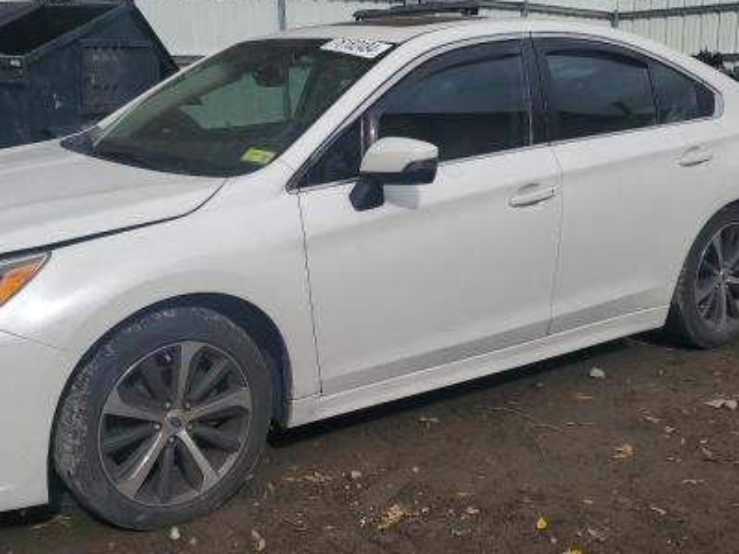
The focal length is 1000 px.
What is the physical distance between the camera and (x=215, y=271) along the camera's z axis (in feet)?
10.6

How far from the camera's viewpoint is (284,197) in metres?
3.45

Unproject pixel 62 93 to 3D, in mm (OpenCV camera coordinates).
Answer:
(-2330, -1391, 7441)

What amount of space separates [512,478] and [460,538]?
498 mm

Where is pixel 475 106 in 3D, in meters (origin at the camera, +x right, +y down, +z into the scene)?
(0.42, -0.69, 4.08)

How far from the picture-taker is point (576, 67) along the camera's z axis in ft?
14.6

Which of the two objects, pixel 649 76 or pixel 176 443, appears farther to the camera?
pixel 649 76

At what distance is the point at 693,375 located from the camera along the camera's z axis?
4.85m

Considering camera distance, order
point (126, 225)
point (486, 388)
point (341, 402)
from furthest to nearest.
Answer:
1. point (486, 388)
2. point (341, 402)
3. point (126, 225)

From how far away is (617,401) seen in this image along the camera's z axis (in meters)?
4.52

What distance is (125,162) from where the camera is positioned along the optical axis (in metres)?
3.85

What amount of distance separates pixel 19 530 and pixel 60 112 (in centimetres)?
481

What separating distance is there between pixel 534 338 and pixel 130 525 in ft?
6.23

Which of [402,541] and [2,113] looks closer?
[402,541]

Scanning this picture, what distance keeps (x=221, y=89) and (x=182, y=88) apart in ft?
0.86

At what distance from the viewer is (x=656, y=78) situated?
4788 millimetres

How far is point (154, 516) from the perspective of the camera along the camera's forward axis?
3.24 m

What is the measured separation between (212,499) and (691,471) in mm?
1814

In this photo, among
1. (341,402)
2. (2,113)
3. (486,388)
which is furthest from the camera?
(2,113)

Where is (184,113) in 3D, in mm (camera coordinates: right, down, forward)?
(-799, -703, 4269)

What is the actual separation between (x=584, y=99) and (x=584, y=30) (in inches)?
13.7

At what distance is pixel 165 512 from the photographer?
3257 mm

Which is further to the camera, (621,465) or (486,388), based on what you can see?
(486,388)
